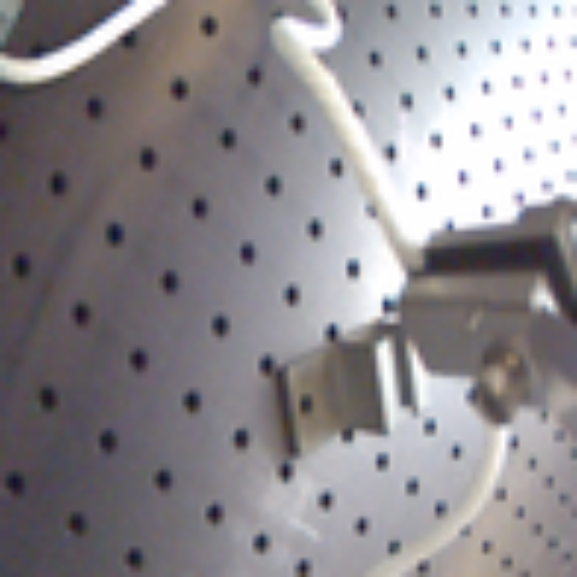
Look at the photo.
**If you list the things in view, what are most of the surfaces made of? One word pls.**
Metal

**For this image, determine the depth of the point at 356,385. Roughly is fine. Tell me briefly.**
The depth is 0.26 m.

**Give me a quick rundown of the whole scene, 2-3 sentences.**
Grey perforated metal sheet fills most of the view, with a bright glare patch at the upper right. A bent metal bracket-like assembly with a round screw-like part sits at the right, and pale cords or tubes run above and below it.

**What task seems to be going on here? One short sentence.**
No clear task is visible in this single frame.

